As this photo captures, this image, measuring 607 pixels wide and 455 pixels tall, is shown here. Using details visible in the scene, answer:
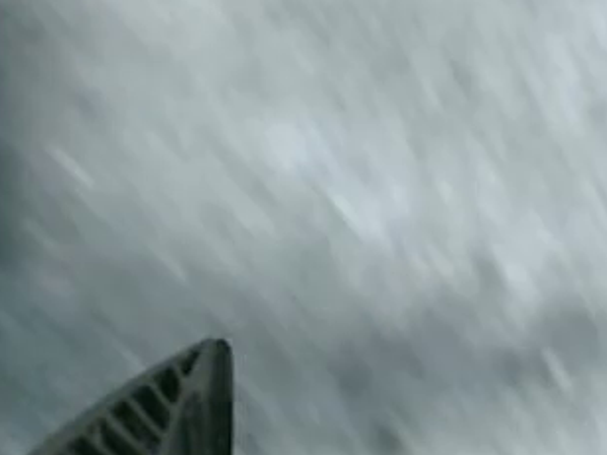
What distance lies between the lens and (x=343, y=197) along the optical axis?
161 mm

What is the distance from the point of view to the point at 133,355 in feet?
0.558

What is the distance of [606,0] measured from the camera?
15.0cm

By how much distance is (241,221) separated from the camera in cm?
16.6

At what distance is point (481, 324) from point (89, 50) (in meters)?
0.092

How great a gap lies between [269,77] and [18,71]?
0.173 ft

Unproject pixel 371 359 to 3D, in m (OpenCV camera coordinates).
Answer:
(0.012, 0.023, 0.158)

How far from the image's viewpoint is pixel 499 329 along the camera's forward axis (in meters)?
0.152

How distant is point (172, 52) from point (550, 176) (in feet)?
0.244

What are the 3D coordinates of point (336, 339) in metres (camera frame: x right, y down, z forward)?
(0.006, 0.020, 0.160)

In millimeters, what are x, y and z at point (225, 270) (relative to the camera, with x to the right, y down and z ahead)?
(-14, 8, 166)

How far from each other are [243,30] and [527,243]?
0.065m

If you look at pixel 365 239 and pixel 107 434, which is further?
pixel 365 239

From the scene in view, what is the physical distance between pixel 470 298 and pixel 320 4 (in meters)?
0.060

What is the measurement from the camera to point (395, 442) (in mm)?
156

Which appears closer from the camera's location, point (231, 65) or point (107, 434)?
point (107, 434)

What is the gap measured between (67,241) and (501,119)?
0.086 meters

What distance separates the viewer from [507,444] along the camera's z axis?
0.497ft

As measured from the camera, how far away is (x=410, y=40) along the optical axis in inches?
6.25

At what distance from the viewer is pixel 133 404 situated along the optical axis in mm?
109

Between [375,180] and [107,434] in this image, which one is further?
[375,180]
